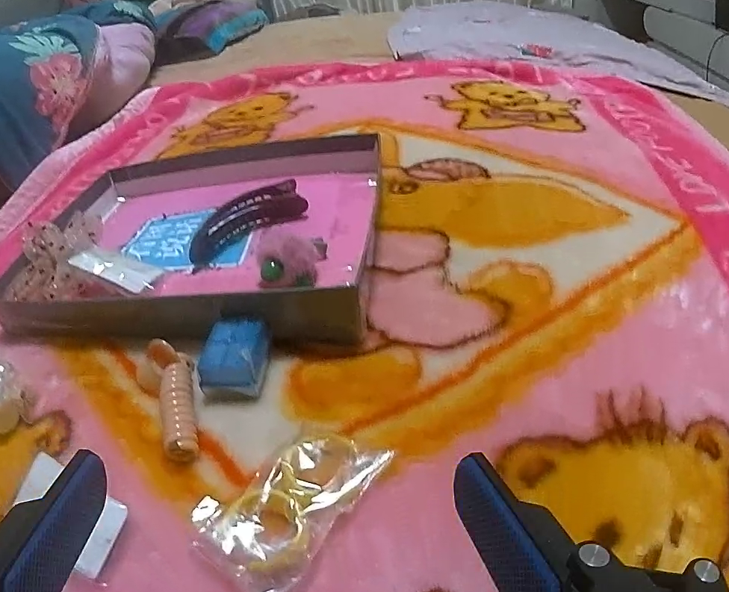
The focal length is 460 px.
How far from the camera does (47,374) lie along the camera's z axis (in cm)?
25.6

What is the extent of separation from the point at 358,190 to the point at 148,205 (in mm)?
221

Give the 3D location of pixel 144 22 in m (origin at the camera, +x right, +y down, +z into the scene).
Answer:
(-0.566, -0.788, 1.009)

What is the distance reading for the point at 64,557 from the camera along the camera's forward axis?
71mm

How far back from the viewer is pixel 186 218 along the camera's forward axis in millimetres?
393

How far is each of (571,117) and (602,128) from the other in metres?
0.04

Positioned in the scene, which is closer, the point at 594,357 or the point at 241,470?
the point at 241,470

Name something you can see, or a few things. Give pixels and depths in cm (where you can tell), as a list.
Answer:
- peach spiral tie (180,411)
- blue box (234,354): 22.8 cm

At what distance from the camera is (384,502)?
0.18m

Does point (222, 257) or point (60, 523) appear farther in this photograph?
point (222, 257)

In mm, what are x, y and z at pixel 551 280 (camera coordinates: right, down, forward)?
(126, -12, 289)

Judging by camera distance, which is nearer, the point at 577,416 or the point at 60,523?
the point at 60,523

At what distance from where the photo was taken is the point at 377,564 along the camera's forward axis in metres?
0.16

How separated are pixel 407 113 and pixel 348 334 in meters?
0.39

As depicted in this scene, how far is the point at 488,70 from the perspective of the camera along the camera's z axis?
2.196 ft

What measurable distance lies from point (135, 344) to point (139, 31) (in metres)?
1.11

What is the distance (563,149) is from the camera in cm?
44.4

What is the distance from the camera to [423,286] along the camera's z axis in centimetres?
29.9
